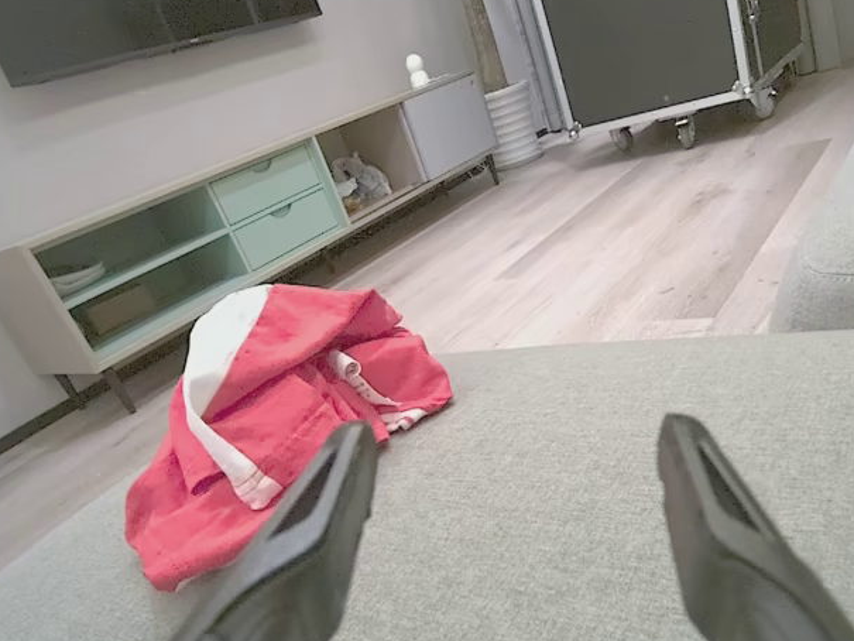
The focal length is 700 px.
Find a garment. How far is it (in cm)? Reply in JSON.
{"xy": [309, 362], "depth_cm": 41.6}
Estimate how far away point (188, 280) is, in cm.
222.0
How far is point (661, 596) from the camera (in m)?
0.239
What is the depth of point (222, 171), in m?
2.047
